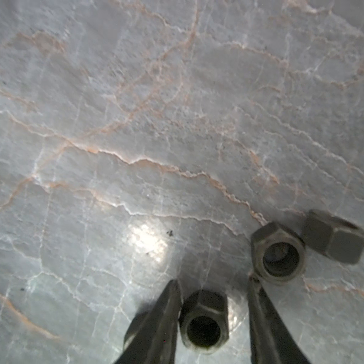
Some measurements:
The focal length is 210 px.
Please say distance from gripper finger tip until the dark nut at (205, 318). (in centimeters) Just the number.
1.1

